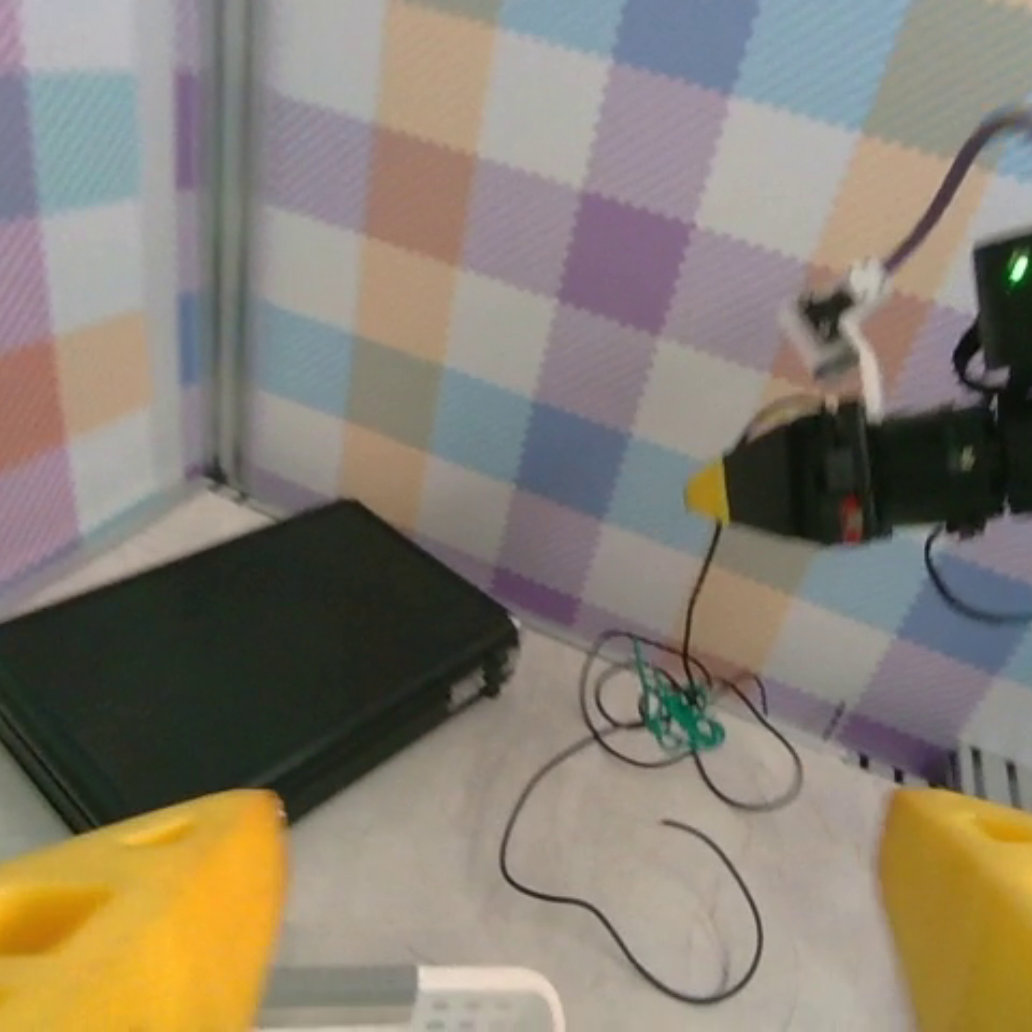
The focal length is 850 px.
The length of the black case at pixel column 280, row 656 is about 30.5 cm.
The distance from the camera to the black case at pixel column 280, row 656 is 54.1 cm.
